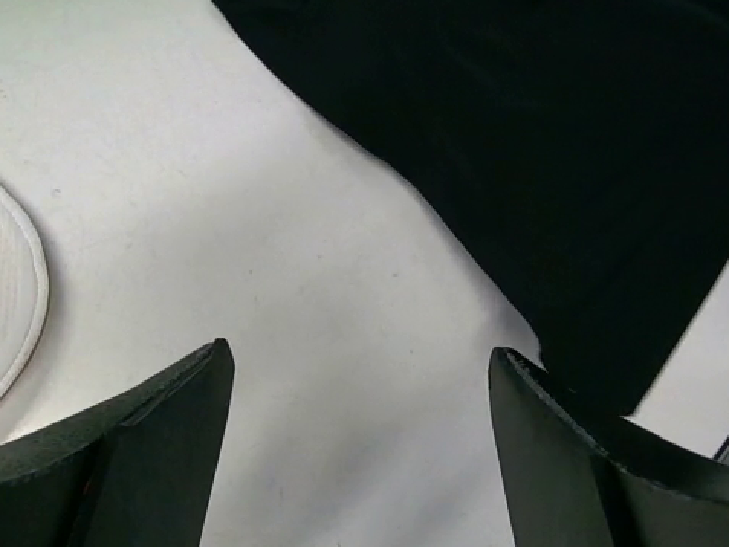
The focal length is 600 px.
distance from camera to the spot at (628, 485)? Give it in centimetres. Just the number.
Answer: 6.6
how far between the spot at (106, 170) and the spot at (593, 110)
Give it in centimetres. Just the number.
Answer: 23.2
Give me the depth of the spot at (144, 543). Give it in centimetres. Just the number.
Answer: 9.8
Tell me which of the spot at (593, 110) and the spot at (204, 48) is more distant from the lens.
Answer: spot at (204, 48)
